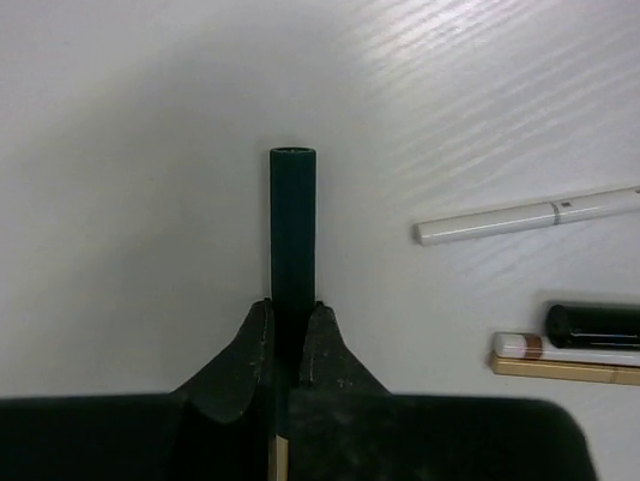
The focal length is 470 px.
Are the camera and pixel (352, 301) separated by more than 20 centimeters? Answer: No.
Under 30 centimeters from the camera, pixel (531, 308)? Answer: Yes.
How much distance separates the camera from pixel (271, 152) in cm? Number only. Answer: 13.0
